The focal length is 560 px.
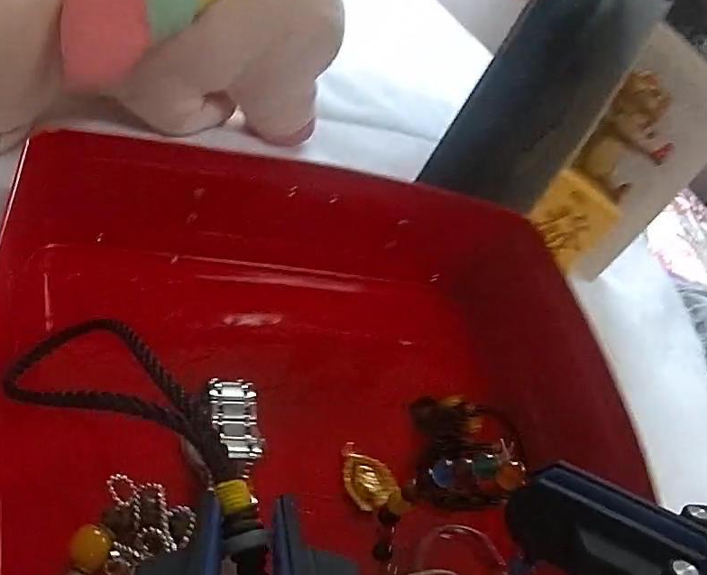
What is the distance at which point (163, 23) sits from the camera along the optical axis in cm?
20.9

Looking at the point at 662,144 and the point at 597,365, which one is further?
the point at 662,144

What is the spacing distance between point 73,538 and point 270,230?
0.161 meters

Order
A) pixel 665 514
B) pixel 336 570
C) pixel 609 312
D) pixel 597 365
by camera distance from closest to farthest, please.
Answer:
1. pixel 336 570
2. pixel 665 514
3. pixel 597 365
4. pixel 609 312

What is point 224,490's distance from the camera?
11.8 centimetres

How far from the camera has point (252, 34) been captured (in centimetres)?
26.8

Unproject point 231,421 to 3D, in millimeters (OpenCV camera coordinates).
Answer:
(-42, 47, 185)

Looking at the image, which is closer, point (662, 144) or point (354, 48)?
point (662, 144)

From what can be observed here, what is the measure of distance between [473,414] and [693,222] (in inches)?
85.79

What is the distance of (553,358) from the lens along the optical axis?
10.49 inches

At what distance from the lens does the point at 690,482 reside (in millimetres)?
338

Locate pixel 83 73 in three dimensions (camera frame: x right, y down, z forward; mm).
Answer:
(-104, -92, 195)

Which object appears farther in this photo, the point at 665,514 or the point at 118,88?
the point at 118,88

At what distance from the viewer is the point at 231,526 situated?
0.113m

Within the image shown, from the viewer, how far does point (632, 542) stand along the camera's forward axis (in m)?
0.106

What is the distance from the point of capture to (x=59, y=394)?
0.181 m

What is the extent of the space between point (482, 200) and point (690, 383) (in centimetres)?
30.2

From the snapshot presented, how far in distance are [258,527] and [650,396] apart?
0.361 meters

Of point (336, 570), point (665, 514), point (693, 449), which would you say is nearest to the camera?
point (336, 570)

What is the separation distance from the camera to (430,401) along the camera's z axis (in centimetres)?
26.0

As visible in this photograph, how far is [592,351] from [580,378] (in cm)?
1.5

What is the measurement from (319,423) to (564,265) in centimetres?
22.7

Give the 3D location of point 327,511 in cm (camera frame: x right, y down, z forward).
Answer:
(-0.8, 8.7, 20.6)
